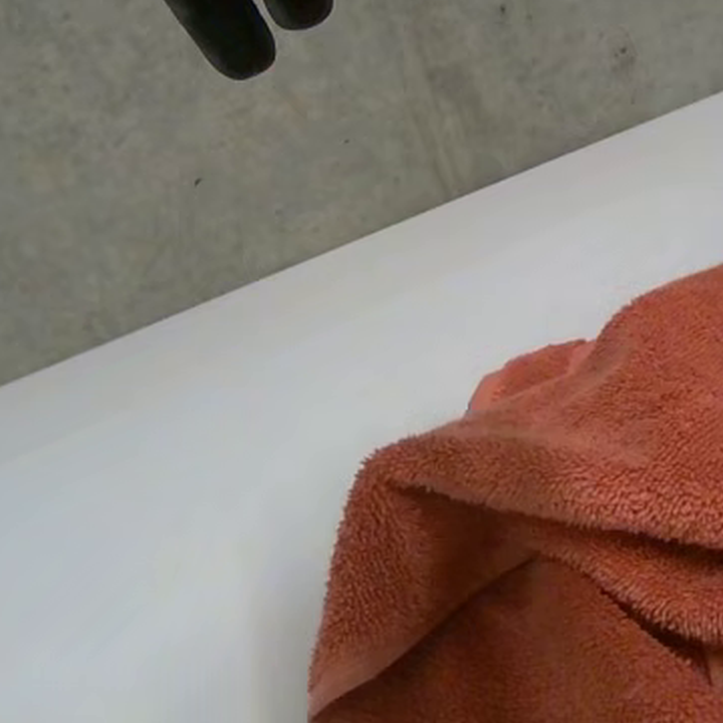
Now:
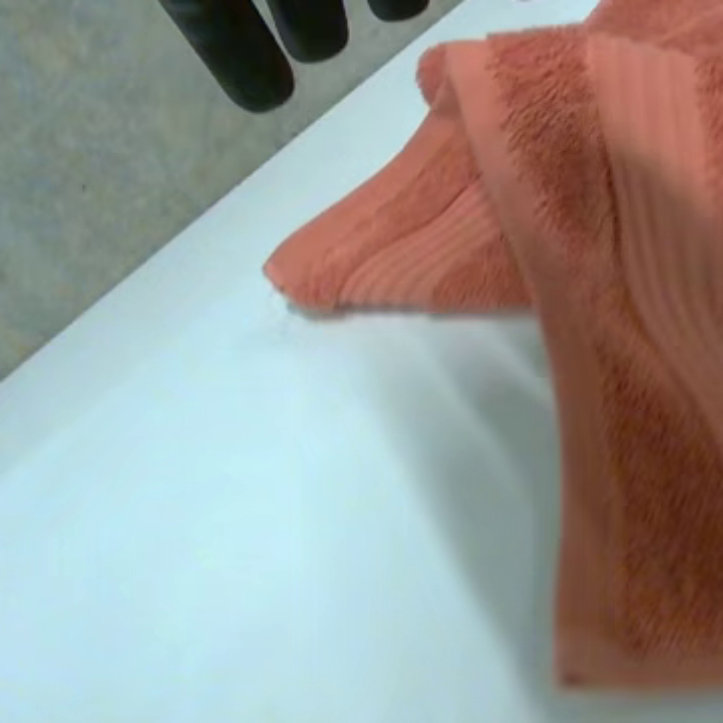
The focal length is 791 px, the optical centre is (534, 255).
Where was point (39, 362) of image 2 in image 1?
out of view
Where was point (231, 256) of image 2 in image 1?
[125, 385]
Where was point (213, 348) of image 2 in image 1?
[75, 465]
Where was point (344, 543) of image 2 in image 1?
[102, 661]
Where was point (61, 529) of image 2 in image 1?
out of view
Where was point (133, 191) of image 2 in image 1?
[66, 303]
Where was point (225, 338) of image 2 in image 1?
[88, 459]
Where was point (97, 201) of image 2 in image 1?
[32, 303]
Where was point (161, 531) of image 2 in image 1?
out of view
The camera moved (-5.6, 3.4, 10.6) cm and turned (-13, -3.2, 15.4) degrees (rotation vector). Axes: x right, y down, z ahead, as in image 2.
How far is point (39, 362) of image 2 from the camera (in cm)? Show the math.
Match in image 1: out of view, so can't triangulate
Estimated depth ≈ 56.7 cm
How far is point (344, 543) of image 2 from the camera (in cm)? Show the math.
Match in image 1: (102, 661)
Lens distortion: small
Corrected for the turn = (102, 661) rotated by (13, 3.2, -15.4) degrees = (280, 530)
Disparity in x = 280 - 344 = -64 px
Pixels from centre = 280 - 534 = -254 px
Depth = (focal length × move right - pixels from centre × move ahead) / disparity = (791 × (-5.6) - (-254) × 10.6) / (-64) = (-4429.6 - (-2692.4)) / (-64) = -1737.2 / (-64) = 27.1 cm
